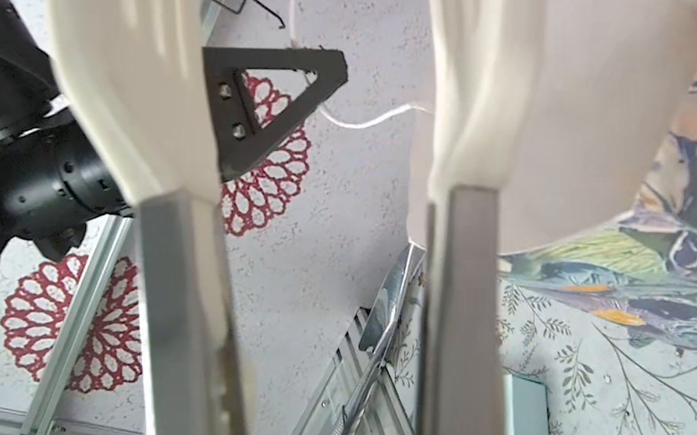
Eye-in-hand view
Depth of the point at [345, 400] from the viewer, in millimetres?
about 747 mm
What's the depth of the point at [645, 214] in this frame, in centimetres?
about 14.9 cm
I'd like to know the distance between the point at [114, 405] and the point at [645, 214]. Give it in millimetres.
about 777 mm
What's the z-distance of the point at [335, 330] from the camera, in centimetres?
about 80.5 cm
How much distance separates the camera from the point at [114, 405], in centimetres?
about 76.1 cm
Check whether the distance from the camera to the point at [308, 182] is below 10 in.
no
